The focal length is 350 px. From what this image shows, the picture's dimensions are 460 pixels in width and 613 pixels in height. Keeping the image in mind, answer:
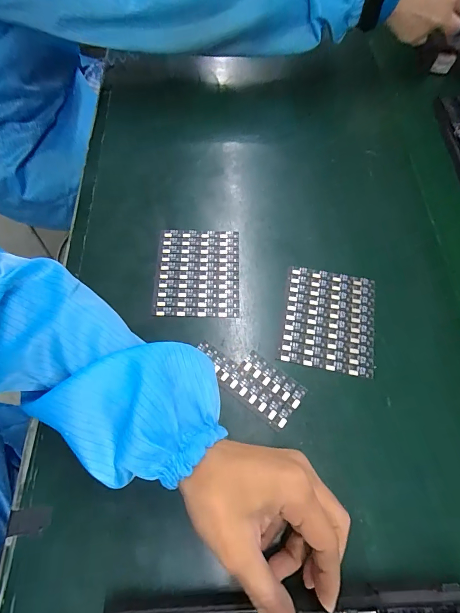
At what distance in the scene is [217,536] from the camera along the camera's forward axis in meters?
0.208

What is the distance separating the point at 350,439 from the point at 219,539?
0.139 m

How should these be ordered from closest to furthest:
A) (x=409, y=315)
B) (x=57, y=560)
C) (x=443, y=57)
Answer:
(x=57, y=560), (x=409, y=315), (x=443, y=57)

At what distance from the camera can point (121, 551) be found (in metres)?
0.253

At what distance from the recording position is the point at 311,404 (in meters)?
0.302

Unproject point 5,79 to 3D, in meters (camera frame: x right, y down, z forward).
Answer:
(-0.348, -0.349, 0.506)

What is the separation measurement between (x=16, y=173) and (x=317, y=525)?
682 millimetres

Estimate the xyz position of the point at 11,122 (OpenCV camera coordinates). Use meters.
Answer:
(-0.377, -0.316, 0.564)

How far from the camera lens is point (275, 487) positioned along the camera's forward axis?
21.0 cm

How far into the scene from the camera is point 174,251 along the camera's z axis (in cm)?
36.0

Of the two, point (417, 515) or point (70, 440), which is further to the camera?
point (417, 515)

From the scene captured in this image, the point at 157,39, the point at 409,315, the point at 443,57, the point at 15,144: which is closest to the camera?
the point at 409,315

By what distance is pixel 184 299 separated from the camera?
0.338 meters

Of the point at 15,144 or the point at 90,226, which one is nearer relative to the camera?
the point at 90,226

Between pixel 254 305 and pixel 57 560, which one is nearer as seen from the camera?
pixel 57 560

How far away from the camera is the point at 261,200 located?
1.285 feet

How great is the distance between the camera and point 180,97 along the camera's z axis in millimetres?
515

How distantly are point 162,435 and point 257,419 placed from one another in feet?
0.325

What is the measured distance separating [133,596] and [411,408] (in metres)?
0.260

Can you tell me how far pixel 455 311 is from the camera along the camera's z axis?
35.0 centimetres

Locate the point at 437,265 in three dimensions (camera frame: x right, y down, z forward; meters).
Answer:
(0.204, -0.040, 0.362)

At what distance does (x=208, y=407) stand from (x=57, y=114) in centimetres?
62.9
